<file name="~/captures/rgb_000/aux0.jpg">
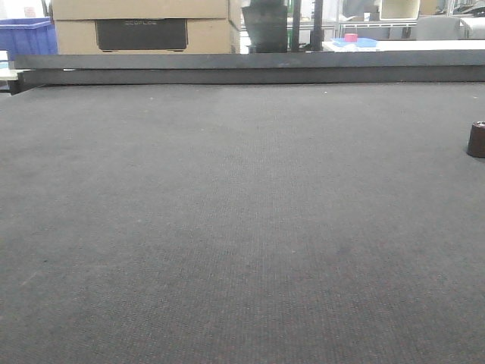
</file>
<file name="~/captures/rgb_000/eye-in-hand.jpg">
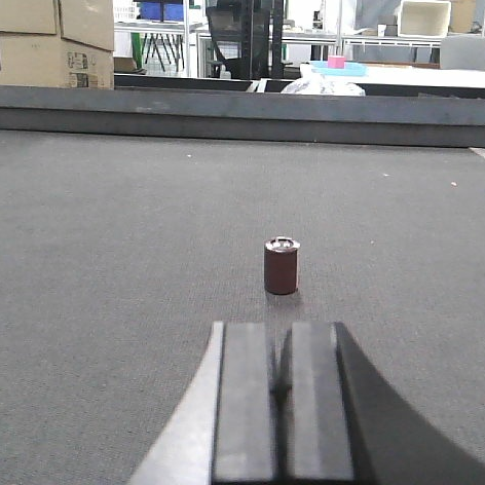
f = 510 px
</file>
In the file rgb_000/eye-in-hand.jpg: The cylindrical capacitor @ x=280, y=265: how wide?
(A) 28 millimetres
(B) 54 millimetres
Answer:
(A)
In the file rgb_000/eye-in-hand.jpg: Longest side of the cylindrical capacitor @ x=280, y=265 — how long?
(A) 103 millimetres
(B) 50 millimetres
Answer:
(B)
